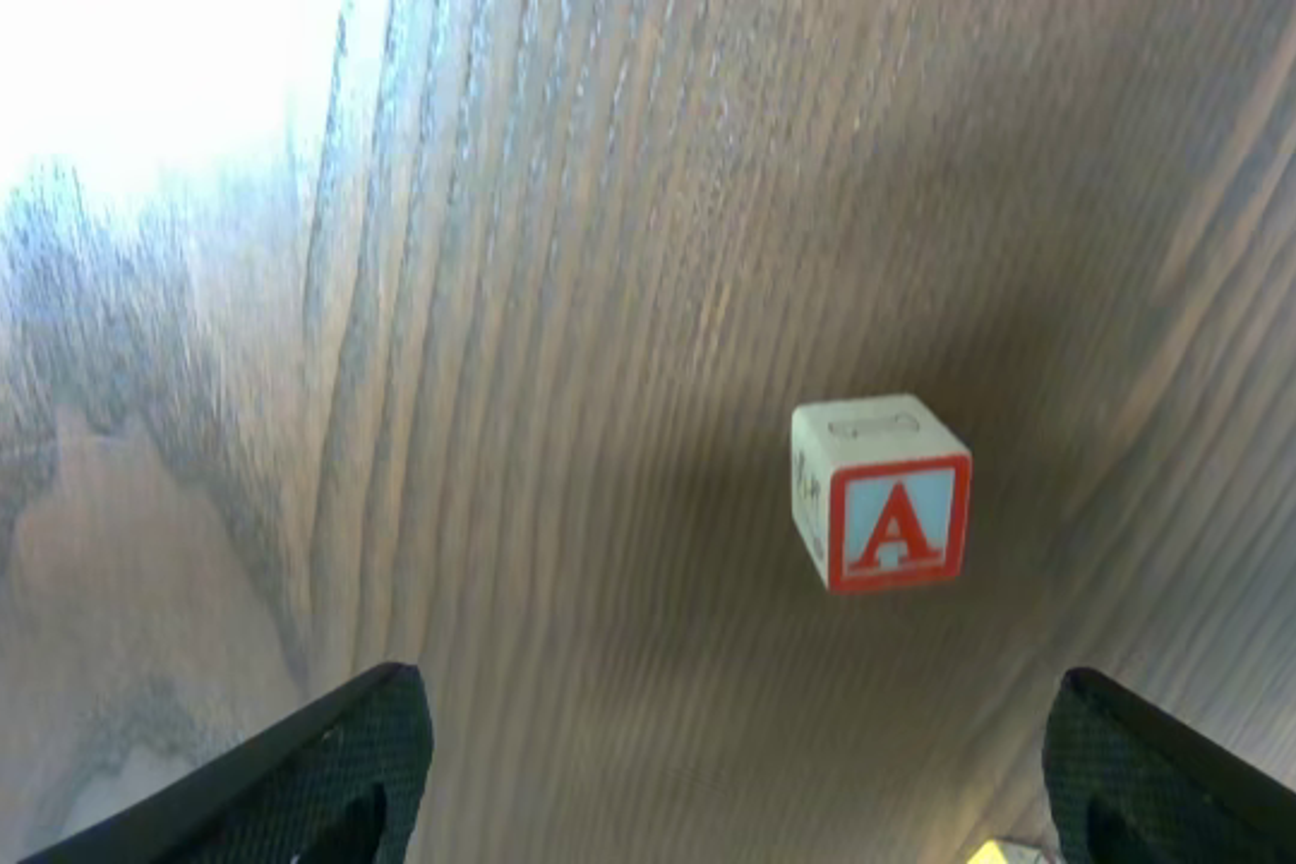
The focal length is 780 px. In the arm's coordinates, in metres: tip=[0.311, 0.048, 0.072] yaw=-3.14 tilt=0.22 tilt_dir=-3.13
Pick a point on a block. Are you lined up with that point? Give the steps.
Block: at (882, 464)
Spot straight below the gripper: (642, 418)
Offset right in the picture ≈ 0.043 m
Offset up in the picture ≈ 0.000 m
Picture right, in the arm's axes = (cos(yaw), sin(yaw)) = (cos(-3.14), sin(-3.14)) = (-1.000, -0.002)
Picture up, in the arm's axes = (-sin(yaw), cos(yaw)) = (0.002, -1.000)
Move = offset right × picture right + offset up × picture up = 0.043 × (-1.000, -0.002) + 0.000 × (0.002, -1.000) = (-0.043, 0.000) m
New position = tip + move = (0.311, 0.048) + (-0.043, 0.000) = (0.268, 0.048) m
Length of the move = √((-0.043)² + 0.000²) = 0.043 m
Lined up (within 0.02 m)? 0.043 ≥ 0.02, so no
